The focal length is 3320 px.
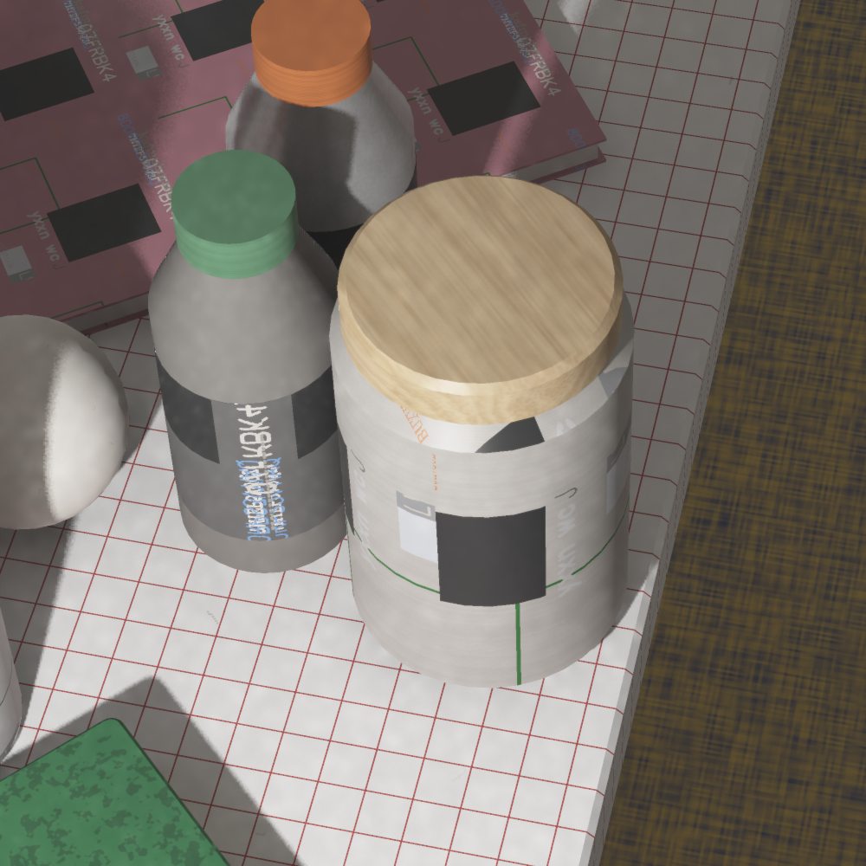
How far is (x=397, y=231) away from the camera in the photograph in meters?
0.784

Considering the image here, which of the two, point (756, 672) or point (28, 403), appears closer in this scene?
point (28, 403)

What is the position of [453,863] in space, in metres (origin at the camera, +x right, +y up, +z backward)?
(0.005, -0.107, -0.826)

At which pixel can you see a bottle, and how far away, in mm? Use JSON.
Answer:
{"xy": [248, 367], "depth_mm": 811}

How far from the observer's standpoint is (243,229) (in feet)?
2.590

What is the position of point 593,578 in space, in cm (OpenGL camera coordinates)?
(4.0, -3.6, -83.0)

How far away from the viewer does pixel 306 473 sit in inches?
33.48

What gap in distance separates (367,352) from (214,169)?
69 millimetres

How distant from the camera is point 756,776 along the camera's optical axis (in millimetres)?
1652

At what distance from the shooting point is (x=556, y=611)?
0.829 m

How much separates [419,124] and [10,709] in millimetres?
226

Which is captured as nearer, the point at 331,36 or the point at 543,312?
the point at 543,312

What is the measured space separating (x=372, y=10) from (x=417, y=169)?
65 millimetres

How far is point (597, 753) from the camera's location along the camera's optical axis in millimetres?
844

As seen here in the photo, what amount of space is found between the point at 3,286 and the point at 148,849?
198 mm

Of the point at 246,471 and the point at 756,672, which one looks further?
the point at 756,672

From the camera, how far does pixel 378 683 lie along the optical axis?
2.816 ft

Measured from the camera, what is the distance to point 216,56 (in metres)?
0.980
